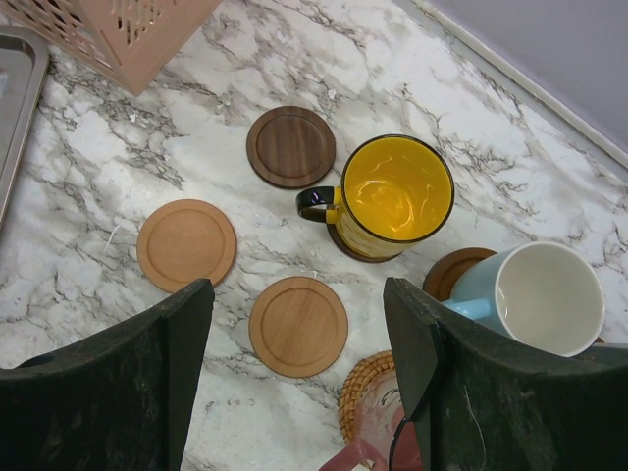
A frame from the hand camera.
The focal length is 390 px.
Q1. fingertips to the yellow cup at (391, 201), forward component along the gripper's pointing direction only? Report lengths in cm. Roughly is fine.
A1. 18 cm

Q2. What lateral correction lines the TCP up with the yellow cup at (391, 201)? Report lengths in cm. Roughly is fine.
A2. right 8 cm

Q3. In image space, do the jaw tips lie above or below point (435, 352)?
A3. above

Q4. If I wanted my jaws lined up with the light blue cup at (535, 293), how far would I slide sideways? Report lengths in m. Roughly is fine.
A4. right 0.19 m

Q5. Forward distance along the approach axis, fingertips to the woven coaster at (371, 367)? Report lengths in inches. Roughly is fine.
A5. 2 in

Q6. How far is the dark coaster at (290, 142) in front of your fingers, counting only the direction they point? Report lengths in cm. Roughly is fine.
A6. 24 cm

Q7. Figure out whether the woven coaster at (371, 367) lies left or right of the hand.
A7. right

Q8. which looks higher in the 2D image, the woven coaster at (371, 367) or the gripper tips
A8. the gripper tips

